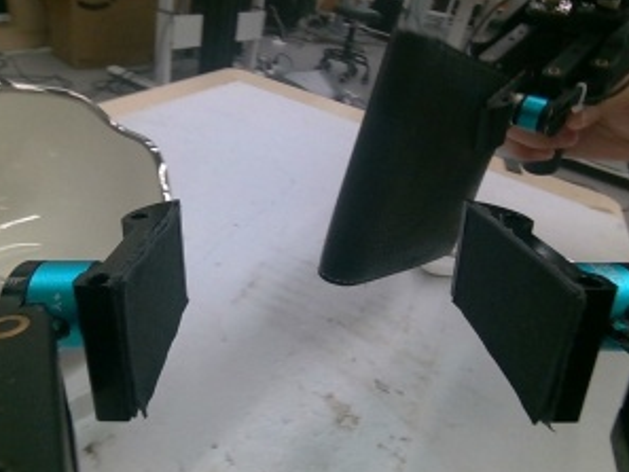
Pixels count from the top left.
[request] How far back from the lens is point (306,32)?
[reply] ~4029mm
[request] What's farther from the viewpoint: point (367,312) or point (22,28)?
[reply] point (22,28)
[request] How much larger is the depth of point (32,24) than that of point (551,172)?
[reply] ~2034mm
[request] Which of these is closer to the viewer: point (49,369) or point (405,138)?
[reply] point (49,369)
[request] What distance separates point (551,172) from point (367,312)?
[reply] ~169mm
